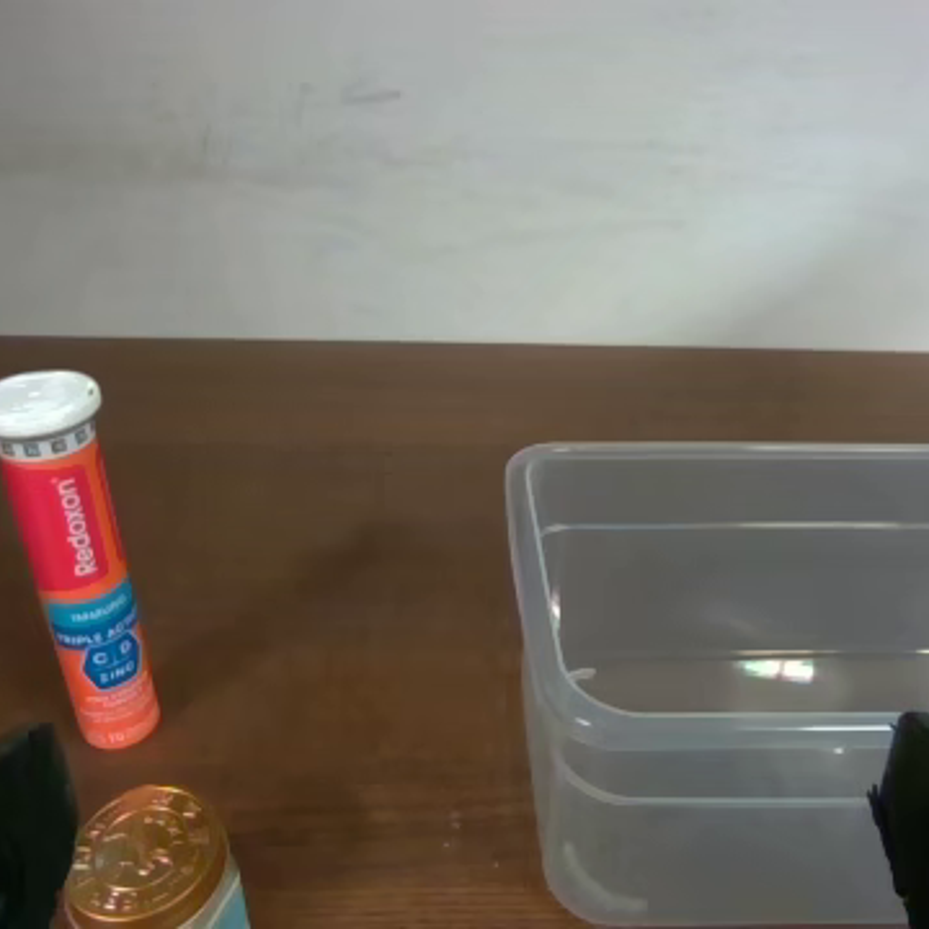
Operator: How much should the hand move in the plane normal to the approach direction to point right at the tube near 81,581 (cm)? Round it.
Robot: 13 to the left and 8 down
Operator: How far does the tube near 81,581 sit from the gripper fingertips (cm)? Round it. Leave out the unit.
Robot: 21
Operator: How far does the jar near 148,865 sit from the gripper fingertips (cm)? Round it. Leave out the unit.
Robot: 16
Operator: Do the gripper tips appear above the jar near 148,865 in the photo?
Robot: yes
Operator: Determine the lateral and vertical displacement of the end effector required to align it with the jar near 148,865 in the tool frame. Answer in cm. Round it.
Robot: 8 to the left and 11 down
